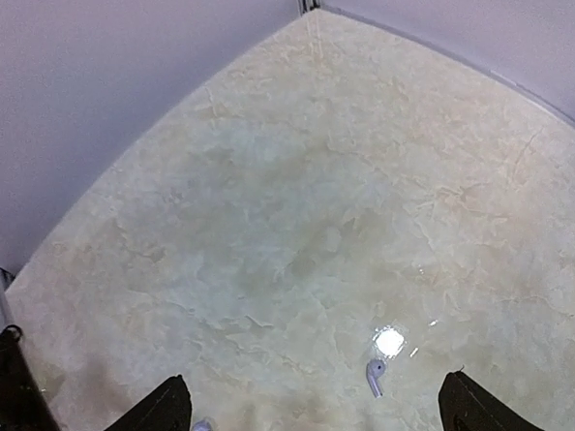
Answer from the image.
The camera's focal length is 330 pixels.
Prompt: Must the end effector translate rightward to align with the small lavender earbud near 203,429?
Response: no

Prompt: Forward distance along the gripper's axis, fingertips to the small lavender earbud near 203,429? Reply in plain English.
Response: The forward distance from the fingertips along the gripper's pointing direction to the small lavender earbud near 203,429 is 87 mm.

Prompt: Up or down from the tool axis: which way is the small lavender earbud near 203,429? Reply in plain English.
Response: In the gripper's frame, pointing straight at the small lavender earbud near 203,429 requires the gripper to move down.

